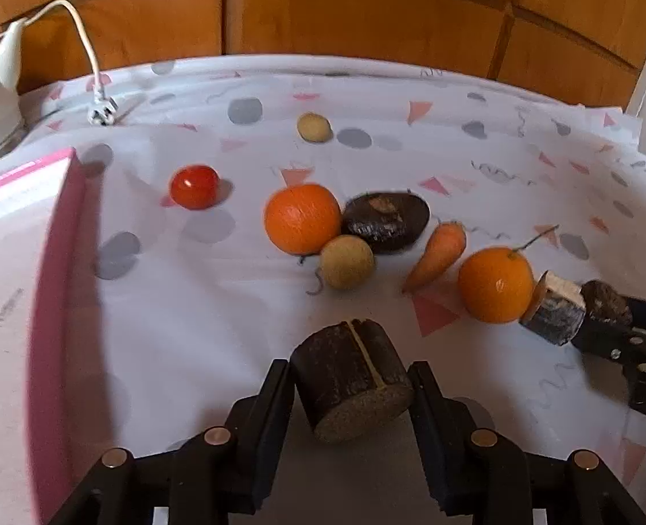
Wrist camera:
The camera depth at point column 217, row 446 is 71 mm.
Point column 585, row 210 appears at a camera distance of 258 mm.
The z-distance from the camera to point column 431, row 65 is 421 mm.
Ranking point column 347, row 128 and point column 257, row 193 by depth, the farther comes out as point column 347, row 128.
A straight line from point column 351, row 449 to point column 407, row 27 would be 474 mm long.
The z-distance from the camera to point column 351, row 449 is 112 mm.
